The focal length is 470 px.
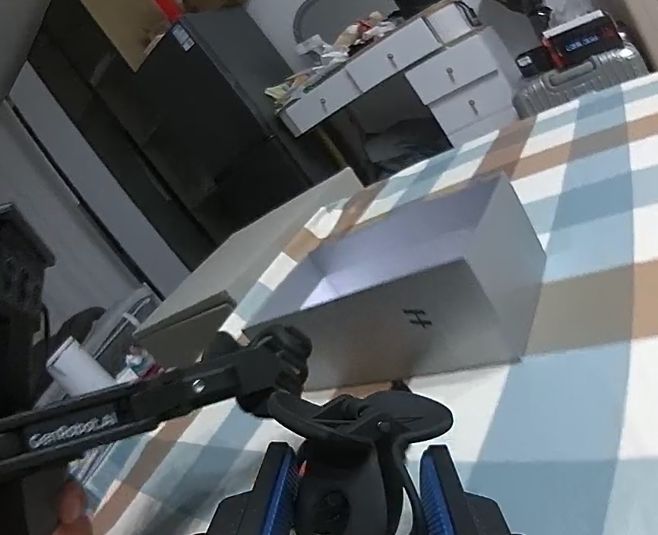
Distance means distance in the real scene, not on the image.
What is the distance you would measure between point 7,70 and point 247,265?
130.92 inches

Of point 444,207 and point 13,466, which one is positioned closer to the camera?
point 13,466

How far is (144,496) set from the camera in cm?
35.0

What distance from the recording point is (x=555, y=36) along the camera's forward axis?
120.3 centimetres

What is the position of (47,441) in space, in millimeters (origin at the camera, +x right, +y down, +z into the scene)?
(-97, 54, 130)

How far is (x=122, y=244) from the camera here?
3245mm

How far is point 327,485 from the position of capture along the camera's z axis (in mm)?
103

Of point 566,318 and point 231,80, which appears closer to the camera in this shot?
point 566,318

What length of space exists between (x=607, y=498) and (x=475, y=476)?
6.0cm

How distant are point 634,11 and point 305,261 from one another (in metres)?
1.531

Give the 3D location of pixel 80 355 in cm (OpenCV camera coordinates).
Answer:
(-73.4, 23.3, 122.5)

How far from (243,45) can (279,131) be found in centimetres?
53.8

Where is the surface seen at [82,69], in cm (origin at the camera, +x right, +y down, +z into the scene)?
(-155.0, -129.6, 248.1)

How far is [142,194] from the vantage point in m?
2.898

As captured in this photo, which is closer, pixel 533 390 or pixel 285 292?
pixel 533 390

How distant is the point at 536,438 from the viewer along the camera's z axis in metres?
0.169

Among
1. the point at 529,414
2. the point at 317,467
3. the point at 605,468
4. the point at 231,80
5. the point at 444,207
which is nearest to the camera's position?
the point at 317,467

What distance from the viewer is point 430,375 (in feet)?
0.831

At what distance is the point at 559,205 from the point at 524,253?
0.360 ft

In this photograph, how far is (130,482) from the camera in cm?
39.7

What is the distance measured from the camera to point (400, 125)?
2166 millimetres

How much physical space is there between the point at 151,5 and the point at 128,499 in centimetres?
294.6

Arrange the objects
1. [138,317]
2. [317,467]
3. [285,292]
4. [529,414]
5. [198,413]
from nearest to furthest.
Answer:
[317,467], [529,414], [285,292], [198,413], [138,317]
